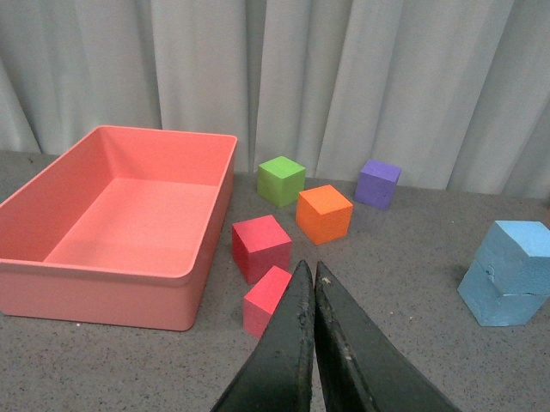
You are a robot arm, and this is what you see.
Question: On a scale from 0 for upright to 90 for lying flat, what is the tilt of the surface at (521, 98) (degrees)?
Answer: 1°.

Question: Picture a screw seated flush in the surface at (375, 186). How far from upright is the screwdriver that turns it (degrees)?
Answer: 87°.

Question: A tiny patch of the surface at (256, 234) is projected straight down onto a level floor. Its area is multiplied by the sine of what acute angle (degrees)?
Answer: 90°.

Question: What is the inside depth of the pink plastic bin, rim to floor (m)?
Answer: 0.101 m.

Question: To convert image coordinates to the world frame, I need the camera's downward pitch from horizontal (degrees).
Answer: 34°.

